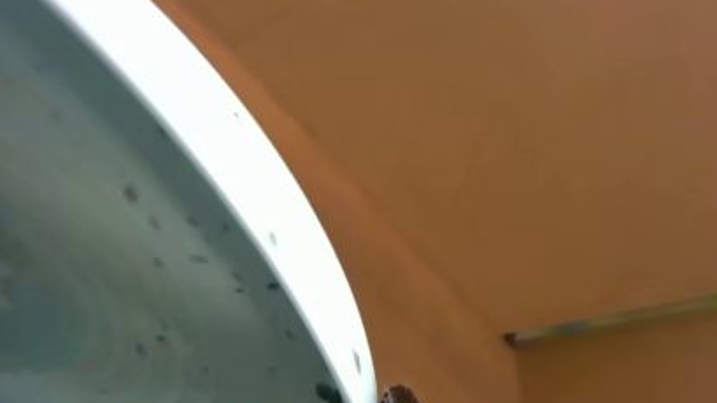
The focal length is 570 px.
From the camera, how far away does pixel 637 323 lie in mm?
883

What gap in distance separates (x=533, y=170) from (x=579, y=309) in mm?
331

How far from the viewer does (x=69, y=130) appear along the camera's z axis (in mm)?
106

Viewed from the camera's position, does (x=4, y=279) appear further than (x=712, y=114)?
No

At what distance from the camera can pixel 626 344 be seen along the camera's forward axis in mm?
876

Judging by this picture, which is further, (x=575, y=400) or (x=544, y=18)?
(x=575, y=400)

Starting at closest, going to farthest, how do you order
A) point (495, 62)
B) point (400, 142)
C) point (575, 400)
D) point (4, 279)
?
1. point (4, 279)
2. point (495, 62)
3. point (400, 142)
4. point (575, 400)

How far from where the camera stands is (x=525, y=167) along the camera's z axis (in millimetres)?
665

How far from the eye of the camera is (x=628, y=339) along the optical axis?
0.88m

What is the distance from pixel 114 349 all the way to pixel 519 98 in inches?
20.86

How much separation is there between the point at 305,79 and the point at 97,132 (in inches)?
20.08

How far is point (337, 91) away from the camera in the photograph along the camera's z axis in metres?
0.61

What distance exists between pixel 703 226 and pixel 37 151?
0.79 meters

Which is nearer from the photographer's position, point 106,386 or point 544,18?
point 106,386

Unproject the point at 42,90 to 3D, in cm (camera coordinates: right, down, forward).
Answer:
(-5.7, -2.0, 10.4)

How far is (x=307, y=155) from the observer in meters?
0.62

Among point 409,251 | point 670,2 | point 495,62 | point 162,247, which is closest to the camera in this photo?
point 162,247

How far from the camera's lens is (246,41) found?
0.57m

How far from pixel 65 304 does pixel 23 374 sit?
35 millimetres

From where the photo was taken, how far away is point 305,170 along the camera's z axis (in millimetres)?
608

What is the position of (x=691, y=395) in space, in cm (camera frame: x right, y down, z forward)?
(48.1, 28.0, 80.1)

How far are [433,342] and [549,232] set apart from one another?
0.696 ft

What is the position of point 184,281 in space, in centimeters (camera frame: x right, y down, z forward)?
(-3.5, 1.6, 11.5)
